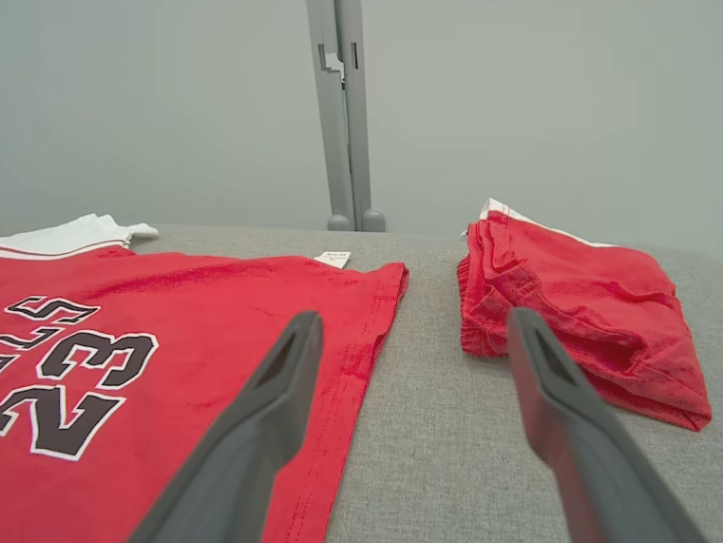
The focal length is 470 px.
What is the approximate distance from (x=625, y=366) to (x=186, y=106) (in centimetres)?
71.5

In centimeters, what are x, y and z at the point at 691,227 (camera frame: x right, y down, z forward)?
(54.0, -7.2, 72.4)

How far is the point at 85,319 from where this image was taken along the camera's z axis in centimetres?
34.6

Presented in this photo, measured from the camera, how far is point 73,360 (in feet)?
1.010

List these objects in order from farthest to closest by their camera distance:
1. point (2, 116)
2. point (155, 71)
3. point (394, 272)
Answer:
point (2, 116), point (155, 71), point (394, 272)

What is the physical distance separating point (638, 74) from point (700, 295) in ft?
1.343

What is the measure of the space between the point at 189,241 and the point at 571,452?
1.474ft

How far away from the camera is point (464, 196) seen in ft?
2.485

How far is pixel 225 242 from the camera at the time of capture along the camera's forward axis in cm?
46.5

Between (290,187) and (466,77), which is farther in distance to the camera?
(290,187)

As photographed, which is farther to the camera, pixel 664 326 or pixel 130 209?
pixel 130 209

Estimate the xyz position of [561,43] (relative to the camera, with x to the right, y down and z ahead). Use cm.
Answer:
(27.2, -31.1, 62.1)

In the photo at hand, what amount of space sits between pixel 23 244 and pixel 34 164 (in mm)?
488

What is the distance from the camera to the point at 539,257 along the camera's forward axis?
0.315m

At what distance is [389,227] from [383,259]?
401 millimetres

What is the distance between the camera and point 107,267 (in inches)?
15.53

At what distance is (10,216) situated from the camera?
907 mm

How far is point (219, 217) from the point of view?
0.836 m

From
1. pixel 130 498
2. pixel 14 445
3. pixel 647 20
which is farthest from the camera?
pixel 647 20

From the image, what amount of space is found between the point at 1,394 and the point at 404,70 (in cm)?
59.7

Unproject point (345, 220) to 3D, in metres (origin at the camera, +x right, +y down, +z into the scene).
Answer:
(-0.027, -0.086, 0.796)

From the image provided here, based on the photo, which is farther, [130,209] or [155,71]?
[130,209]

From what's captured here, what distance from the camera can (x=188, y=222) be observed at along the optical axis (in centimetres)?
85.1
